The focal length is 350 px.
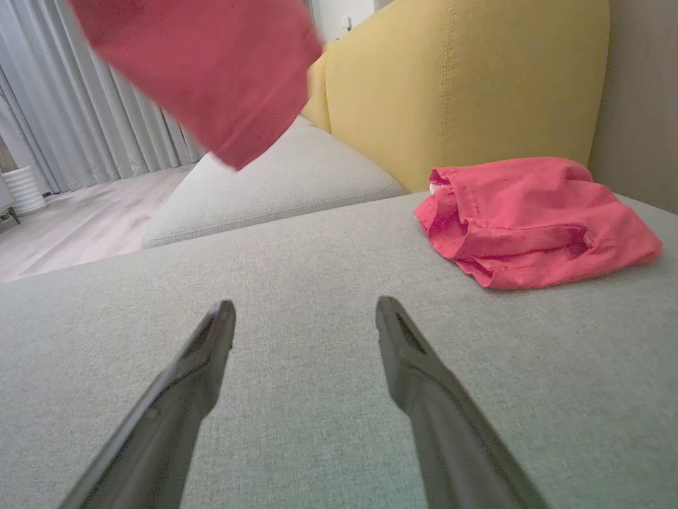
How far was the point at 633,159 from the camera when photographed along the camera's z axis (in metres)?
0.623

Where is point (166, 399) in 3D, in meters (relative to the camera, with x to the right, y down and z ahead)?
(-0.036, 0.030, 0.067)

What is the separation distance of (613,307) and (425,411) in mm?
242

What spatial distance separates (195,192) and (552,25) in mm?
711

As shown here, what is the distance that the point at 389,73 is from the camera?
0.765 meters

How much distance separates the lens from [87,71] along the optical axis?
3080mm

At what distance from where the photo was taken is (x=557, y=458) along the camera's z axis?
16.8 centimetres

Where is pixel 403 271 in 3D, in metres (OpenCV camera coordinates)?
(0.055, 0.015, 0.306)

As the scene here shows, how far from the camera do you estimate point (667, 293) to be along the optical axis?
0.841 ft

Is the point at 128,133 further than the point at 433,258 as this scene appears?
Yes

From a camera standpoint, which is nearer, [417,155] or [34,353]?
[34,353]

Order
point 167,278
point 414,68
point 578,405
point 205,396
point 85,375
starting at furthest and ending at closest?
point 414,68, point 167,278, point 85,375, point 578,405, point 205,396

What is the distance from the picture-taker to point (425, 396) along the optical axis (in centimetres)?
7.4

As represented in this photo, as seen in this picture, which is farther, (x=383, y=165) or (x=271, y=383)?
(x=383, y=165)

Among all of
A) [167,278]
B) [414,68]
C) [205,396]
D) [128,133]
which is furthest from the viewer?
[128,133]

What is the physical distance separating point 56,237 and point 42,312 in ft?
7.058

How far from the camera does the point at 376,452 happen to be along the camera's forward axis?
0.175 meters

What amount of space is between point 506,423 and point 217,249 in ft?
1.068

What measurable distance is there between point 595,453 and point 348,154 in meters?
0.833

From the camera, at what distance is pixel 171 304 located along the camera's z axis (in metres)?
0.300

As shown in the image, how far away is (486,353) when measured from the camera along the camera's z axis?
0.222 m

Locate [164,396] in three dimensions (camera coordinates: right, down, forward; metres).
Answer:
(-0.036, 0.030, 0.067)

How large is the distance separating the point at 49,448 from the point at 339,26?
2757 millimetres
